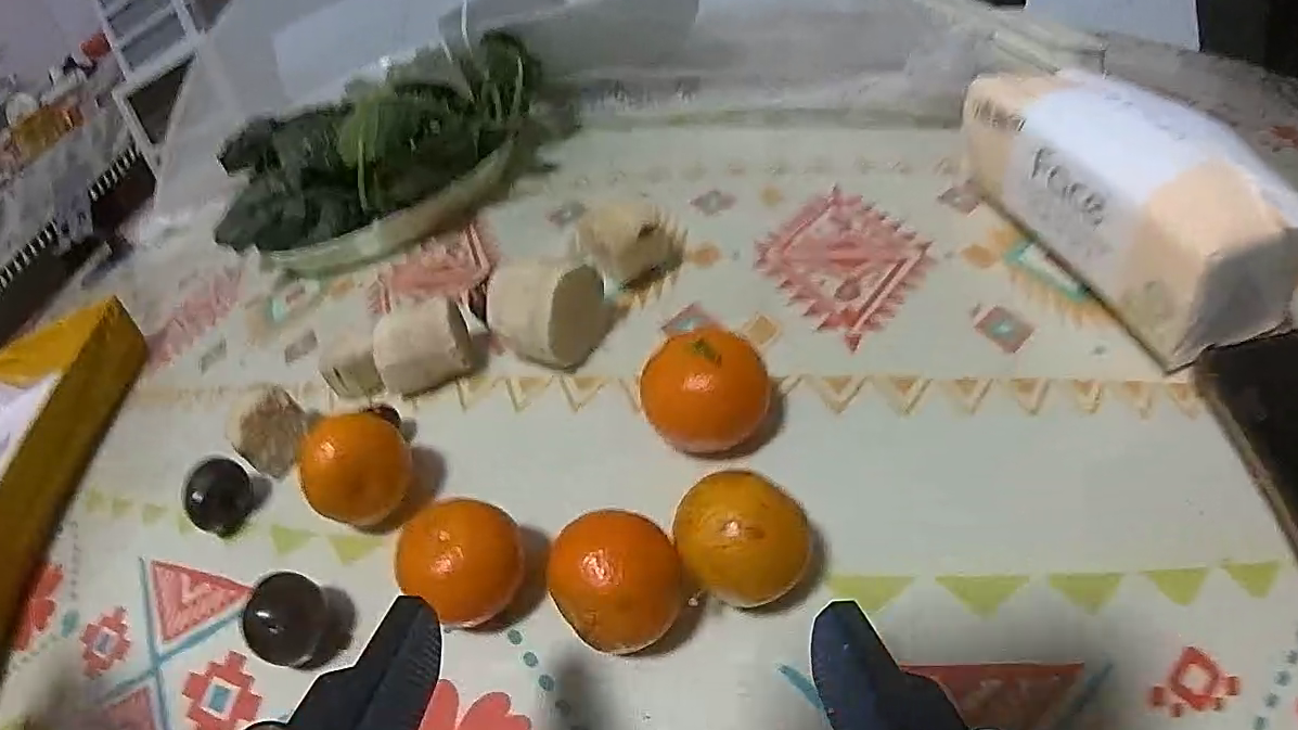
After rotating the image a quarter turn to the right, would the dark fruit near (x=220, y=489) sit below or above the small orange near (x=618, y=587)? above
Would a block dropped immediately to the image-left of the small orange near (x=618, y=587) crowd the space between the small orange near (x=618, y=587) and the dark fruit near (x=220, y=489)? yes
